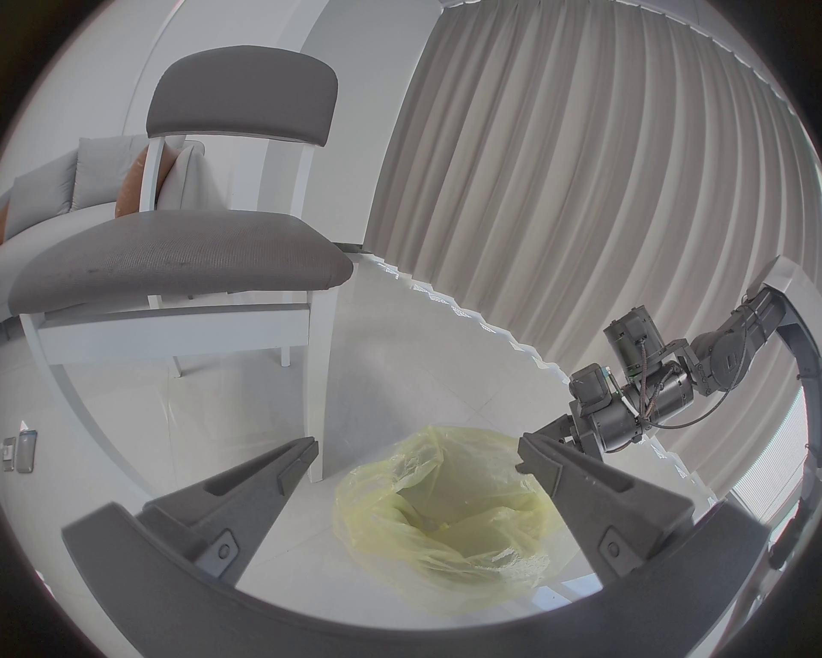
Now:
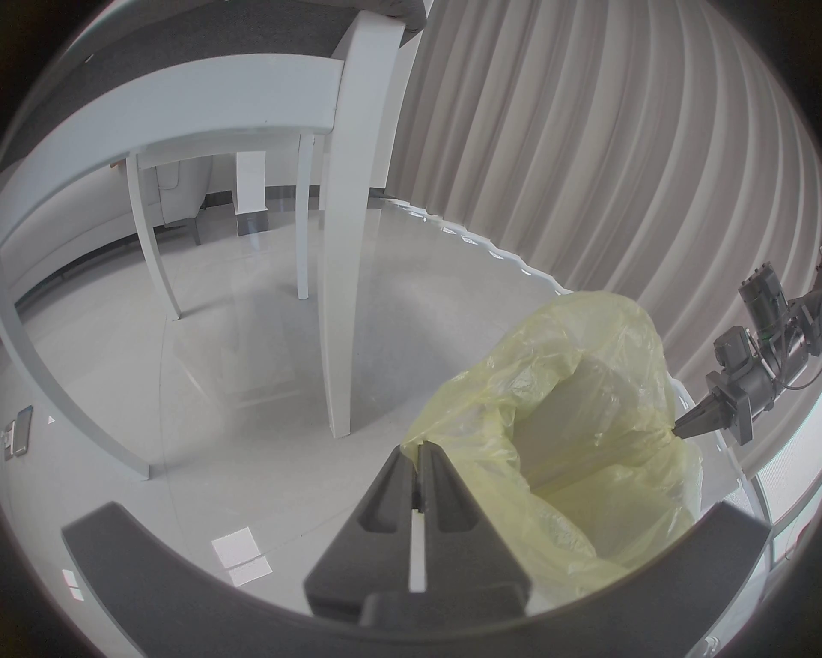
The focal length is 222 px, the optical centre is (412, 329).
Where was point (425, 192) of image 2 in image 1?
[398, 250]
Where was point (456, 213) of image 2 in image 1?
[424, 272]
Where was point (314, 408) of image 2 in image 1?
hidden
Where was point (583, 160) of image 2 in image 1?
[537, 227]
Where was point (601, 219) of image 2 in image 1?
[551, 280]
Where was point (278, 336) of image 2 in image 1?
[265, 400]
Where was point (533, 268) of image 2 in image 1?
[491, 324]
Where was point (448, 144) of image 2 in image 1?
[420, 209]
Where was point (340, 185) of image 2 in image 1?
[312, 364]
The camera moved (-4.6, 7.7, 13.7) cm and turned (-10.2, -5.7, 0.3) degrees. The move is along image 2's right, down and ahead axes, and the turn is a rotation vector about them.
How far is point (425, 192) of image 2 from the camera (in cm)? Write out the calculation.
In image 1: (398, 250)
Lens distortion: too large to triangulate
Depth by eye ≈ 154.1 cm
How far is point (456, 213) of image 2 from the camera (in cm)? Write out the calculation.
In image 1: (424, 272)
Lens distortion: too large to triangulate
Depth by eye ≈ 141.3 cm
